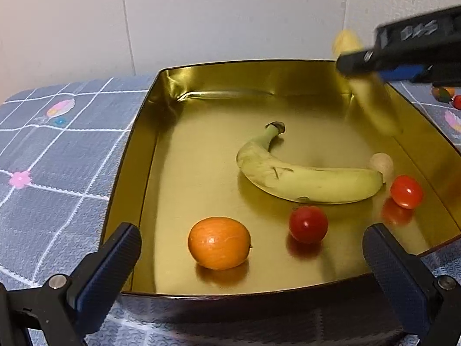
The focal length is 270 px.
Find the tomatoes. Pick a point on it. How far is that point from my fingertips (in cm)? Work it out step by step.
Where the fingertips would meet: at (250, 214), depth ≈ 13.1 cm
Tomatoes: at (308, 224), depth ≈ 17.5 cm
Forward = object depth - fingertip depth = 17.5 - 13.1 = 4.4 cm
Right of the fingertips ≈ 4.0 cm
Down from the fingertips ≈ 1.9 cm
Distance = √(forward² + right² + down²) = √(4.4² + 4.0² + 1.9²) = 6.2 cm
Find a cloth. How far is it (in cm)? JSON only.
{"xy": [28, 156], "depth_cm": 25.7}
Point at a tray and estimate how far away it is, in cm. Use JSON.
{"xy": [149, 156], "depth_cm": 25.2}
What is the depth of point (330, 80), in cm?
35.3
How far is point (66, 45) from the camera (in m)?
0.435
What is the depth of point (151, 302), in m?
0.107
